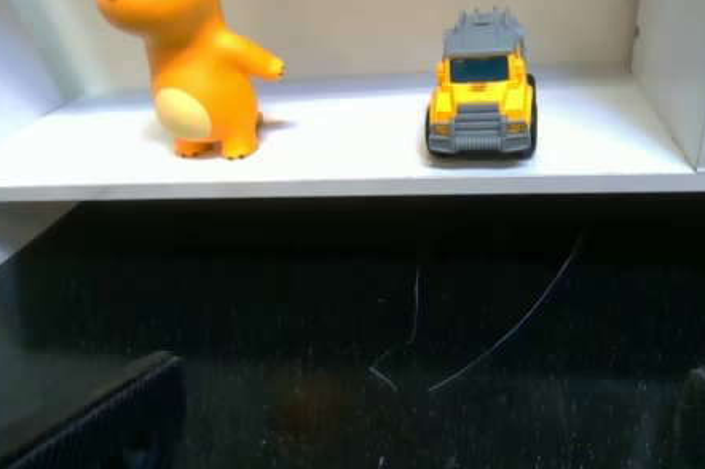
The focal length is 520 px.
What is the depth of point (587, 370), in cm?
29.0
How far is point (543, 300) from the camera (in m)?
0.341
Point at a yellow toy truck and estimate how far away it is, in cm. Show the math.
Position in the image: (482, 112)
Opposite edges: (480, 11), (480, 153)
Size in pixels = 153 - 11 = 142 px
True size ~ 8.2 cm
Distance from the camera = focal length * true size / size in pixels = 520 * 8.2 / 142 = 30.0 cm
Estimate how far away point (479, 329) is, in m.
0.324
